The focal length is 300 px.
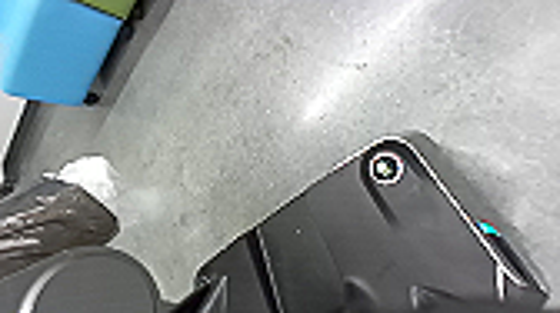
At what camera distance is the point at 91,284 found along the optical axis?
326 mm

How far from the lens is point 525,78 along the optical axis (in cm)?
62.6

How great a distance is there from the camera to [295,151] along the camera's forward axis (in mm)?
945

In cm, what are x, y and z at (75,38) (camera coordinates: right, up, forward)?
(-97.1, 56.5, 142.9)

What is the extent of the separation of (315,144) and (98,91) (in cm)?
156.4

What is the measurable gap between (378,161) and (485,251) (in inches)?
7.51

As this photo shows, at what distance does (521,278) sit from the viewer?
40.1 centimetres

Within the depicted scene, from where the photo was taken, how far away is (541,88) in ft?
1.998

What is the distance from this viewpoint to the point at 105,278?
34.1 cm

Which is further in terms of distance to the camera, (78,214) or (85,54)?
(85,54)

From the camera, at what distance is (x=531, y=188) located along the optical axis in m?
0.605

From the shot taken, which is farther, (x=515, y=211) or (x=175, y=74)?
(x=175, y=74)

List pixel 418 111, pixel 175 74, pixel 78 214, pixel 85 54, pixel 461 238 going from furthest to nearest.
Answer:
pixel 85 54 → pixel 175 74 → pixel 418 111 → pixel 78 214 → pixel 461 238

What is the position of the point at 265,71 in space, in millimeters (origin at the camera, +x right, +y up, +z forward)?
(-49, 292, 1031)

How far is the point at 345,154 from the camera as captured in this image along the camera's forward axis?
0.847 m

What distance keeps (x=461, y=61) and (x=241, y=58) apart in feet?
2.313

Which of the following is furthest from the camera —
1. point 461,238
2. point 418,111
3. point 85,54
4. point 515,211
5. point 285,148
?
point 85,54

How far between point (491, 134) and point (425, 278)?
1.282 ft

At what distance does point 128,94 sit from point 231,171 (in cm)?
88.7

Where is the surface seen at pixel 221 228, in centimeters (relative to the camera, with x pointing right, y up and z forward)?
(-21.4, -26.8, 112.3)

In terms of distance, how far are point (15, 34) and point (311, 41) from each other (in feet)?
4.267

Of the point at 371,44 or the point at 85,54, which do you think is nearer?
the point at 371,44

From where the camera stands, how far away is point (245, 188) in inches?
41.85
